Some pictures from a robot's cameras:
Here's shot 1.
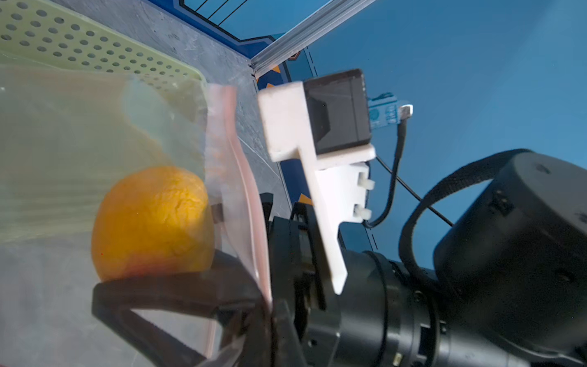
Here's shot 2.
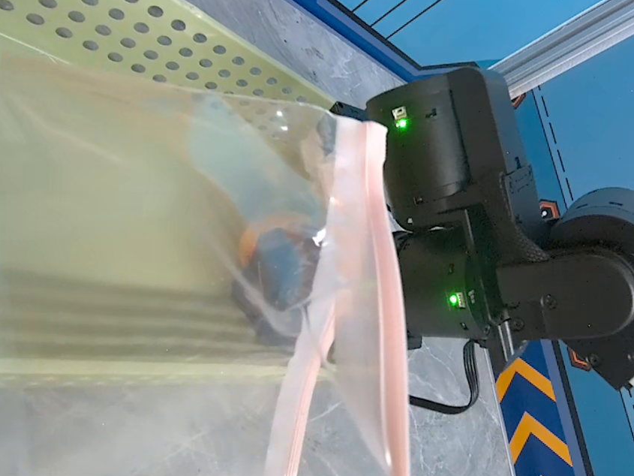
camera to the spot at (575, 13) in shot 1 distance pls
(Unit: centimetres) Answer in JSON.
{"answer_cm": 51.9}

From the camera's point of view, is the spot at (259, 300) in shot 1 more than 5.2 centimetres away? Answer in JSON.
{"answer": true}

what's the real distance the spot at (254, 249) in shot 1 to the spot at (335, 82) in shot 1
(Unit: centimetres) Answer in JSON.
{"answer_cm": 6.9}

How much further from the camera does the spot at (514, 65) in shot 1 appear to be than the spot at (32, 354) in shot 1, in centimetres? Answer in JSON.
{"answer_cm": 32.6}

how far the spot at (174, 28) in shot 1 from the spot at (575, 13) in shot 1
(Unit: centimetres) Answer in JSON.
{"answer_cm": 75.0}

